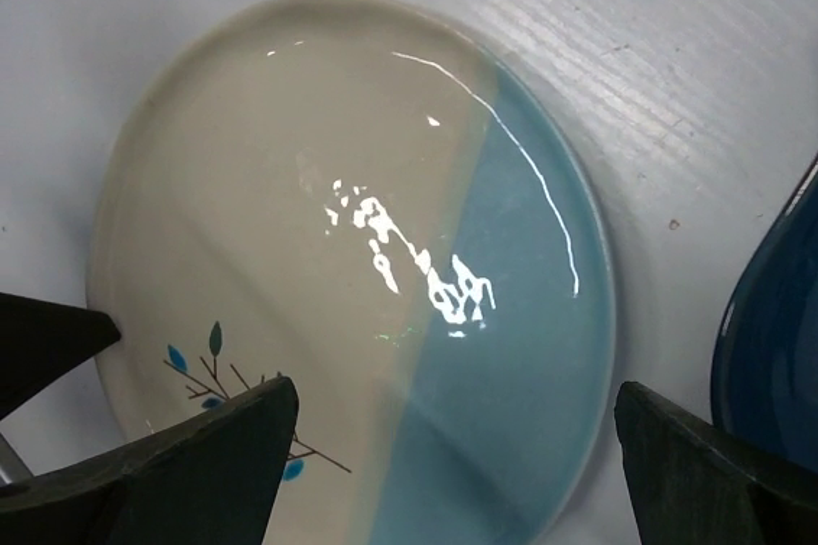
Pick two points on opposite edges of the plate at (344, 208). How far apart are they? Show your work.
Physical size: about 21.7 cm
Edges: (154, 83), (560, 506)
Size in pixels = sqrt((560 - 154)^2 + (506 - 83)^2) = 586 px
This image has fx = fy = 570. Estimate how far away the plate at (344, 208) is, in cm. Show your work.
Distance = focal length * physical size / size in pixels = 570 * 21.7 / 586 = 21.1 cm
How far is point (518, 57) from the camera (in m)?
0.169
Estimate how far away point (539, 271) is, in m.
0.174
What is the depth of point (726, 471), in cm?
8.5
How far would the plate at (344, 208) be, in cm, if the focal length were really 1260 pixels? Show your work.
Distance = focal length * physical size / size in pixels = 1260 * 21.7 / 586 = 46.7 cm
